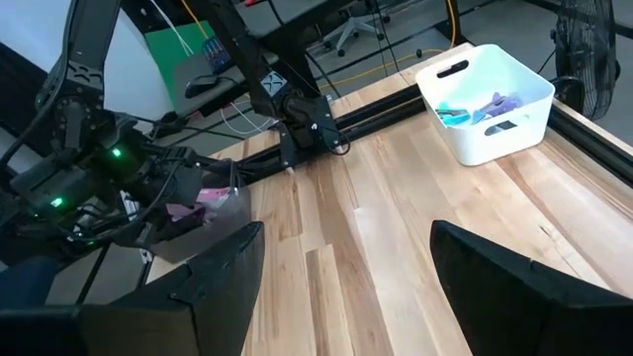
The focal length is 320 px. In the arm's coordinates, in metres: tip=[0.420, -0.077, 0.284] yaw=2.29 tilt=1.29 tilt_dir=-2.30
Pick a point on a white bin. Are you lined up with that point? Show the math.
White bin: at (482, 141)
Going straight down, the gripper lands: below the image
Gap right in the image ≈ 0.137 m
Gap up in the image ≈ 0.312 m
Image right, in the arm's axes = (cos(yaw), sin(yaw)) = (cos(2.29), sin(2.29)) = (-0.659, 0.752)
Image up, in the arm's axes = (-sin(yaw), cos(yaw)) = (-0.752, -0.659)
Move = gap right × image right + gap up × image up = 0.137 × (-0.659, 0.752) + 0.312 × (-0.752, -0.659) = (-0.325, -0.103) m
Goal = tip + move = (0.420, -0.077) + (-0.325, -0.103) = (0.095, -0.180) m
Distance to move = √((-0.325)² + (-0.103)²) = 0.341 m
Lined up (within 0.02 m)? 0.341 ≥ 0.02, so no
